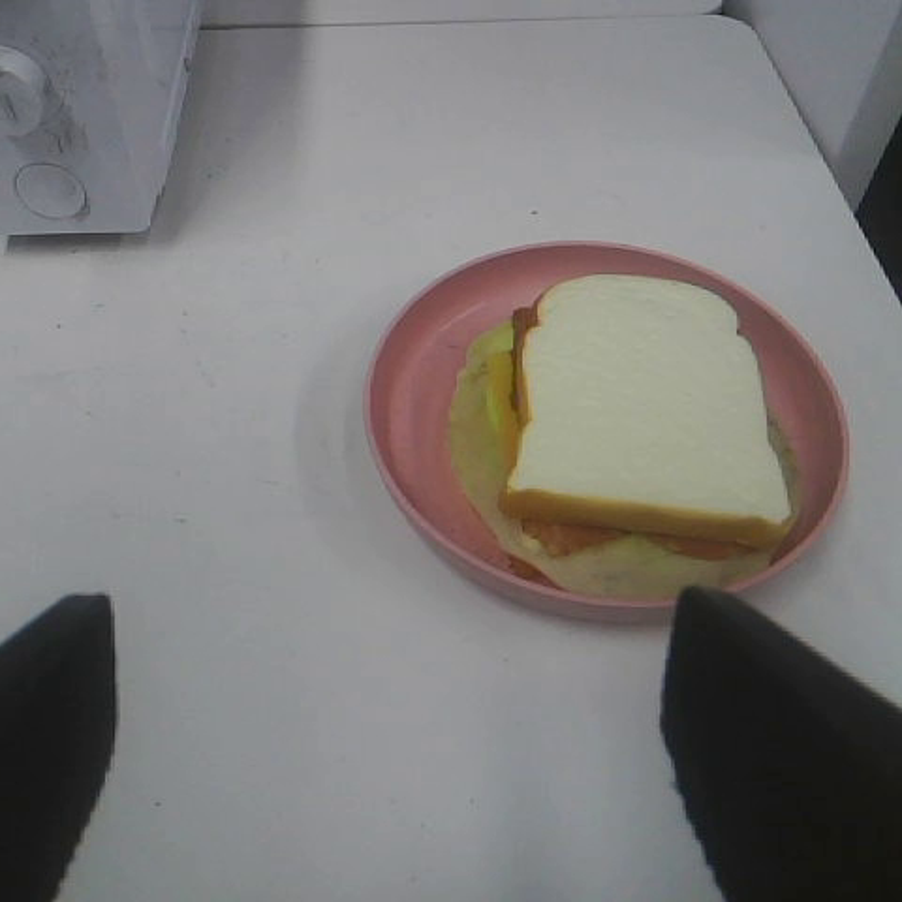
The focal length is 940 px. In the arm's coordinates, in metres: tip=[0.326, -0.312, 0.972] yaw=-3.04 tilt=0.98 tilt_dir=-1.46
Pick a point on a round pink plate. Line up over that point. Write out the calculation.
Round pink plate: at (410, 453)
Going straight down, the gripper lands: below the picture
Gap right in the picture: about 0.012 m
Gap up in the picture: about 0.189 m
Picture right, in the arm's axes = (cos(yaw), sin(yaw)) = (cos(-3.04), sin(-3.04)) = (-0.995, -0.101)
Picture up, in the arm's axes = (-sin(yaw), cos(yaw)) = (0.101, -0.995)
Move = gap right * picture right + gap up * picture up = 0.012 * (-0.995, -0.101) + 0.189 * (0.101, -0.995) = (0.007, -0.189) m
Goal = tip + move = (0.326, -0.312) + (0.007, -0.189) = (0.333, -0.501) m
Distance to move = sqrt(0.007^2 + (-0.189)^2) = 0.189 m
Already lined up (within 0.02 m)? 0.189 >= 0.02, so no
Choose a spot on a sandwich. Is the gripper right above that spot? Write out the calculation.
Sandwich: at (645, 403)
Going straight down, the gripper lands: below the picture
Gap right in the picture: about 0.108 m
Gap up in the picture: about 0.183 m
Picture right, in the arm's axes = (cos(yaw), sin(yaw)) = (cos(-3.04), sin(-3.04)) = (-0.995, -0.101)
Picture up, in the arm's axes = (-sin(yaw), cos(yaw)) = (0.101, -0.995)
Move = gap right * picture right + gap up * picture up = 0.108 * (-0.995, -0.101) + 0.183 * (0.101, -0.995) = (-0.089, -0.193) m
Goal = tip + move = (0.326, -0.312) + (-0.089, -0.193) = (0.237, -0.505) m
Distance to move = sqrt((-0.089)^2 + (-0.193)^2) = 0.213 m
Lined up (within 0.02 m)? 0.213 >= 0.02, so no
